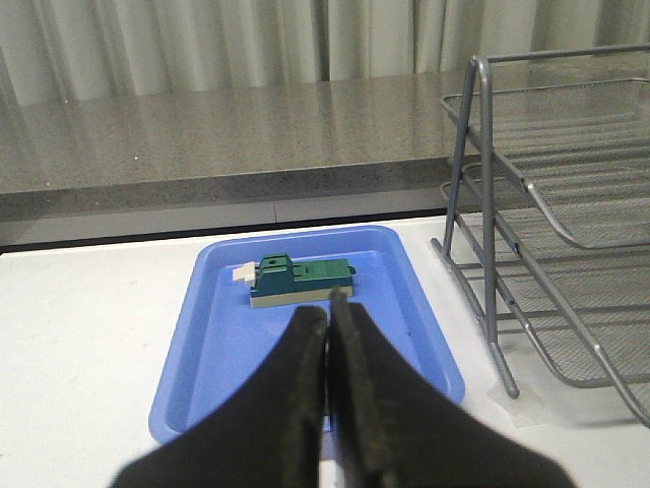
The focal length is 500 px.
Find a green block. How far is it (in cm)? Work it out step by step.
Location: (300, 280)
Endpoints: (254, 283), (354, 271)
Span in the image = √((354 - 254)² + (283 - 271)²) = 101 px
Physical span ≈ 12.0 cm
Distance from the camera = focal length × physical span / span in the image = 500 × 12.0 / 101 = 59.4 cm
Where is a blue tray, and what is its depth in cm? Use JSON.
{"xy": [214, 377], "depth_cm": 48.5}
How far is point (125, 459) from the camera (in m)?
0.42
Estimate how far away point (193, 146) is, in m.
0.86
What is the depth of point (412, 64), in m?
1.29
